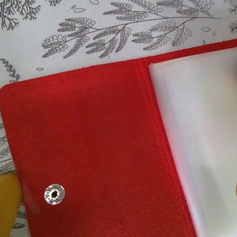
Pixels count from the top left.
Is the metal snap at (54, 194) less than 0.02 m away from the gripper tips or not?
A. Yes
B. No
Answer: B. No
